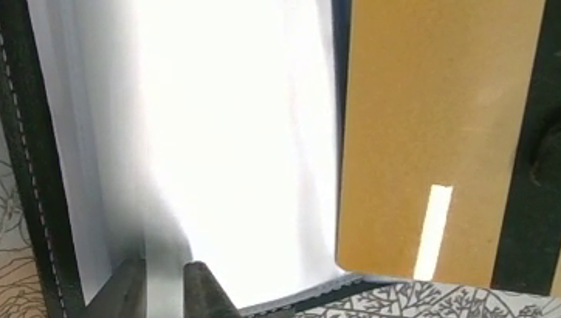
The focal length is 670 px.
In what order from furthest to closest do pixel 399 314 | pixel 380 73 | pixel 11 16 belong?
pixel 399 314 → pixel 380 73 → pixel 11 16

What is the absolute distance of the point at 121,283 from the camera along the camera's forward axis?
124 millimetres

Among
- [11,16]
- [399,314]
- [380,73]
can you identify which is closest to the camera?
[11,16]

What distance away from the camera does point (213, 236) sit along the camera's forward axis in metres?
0.15

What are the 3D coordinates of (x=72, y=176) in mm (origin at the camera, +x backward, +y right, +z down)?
(-135, -44, 4)

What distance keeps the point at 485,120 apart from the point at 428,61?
0.67 inches

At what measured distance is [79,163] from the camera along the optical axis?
0.444ft

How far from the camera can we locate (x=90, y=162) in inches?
5.37

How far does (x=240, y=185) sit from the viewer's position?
0.15m

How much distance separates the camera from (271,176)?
154mm

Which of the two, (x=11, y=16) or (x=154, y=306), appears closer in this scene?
(x=11, y=16)

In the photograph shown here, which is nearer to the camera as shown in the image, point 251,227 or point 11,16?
point 11,16

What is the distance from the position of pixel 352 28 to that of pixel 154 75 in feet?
0.14

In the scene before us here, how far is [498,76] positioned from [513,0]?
0.01m

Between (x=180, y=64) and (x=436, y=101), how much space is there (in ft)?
0.18

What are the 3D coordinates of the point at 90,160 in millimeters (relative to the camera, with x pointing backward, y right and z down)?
(-136, -40, 0)

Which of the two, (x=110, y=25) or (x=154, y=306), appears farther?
(x=154, y=306)

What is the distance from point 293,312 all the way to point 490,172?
5.7cm

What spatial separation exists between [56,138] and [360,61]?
0.07m

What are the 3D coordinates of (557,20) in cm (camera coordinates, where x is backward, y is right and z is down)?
(-13.5, 5.1, -2.6)

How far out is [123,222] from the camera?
0.469ft

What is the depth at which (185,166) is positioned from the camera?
0.478 ft

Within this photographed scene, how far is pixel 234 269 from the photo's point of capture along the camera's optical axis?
0.516 feet
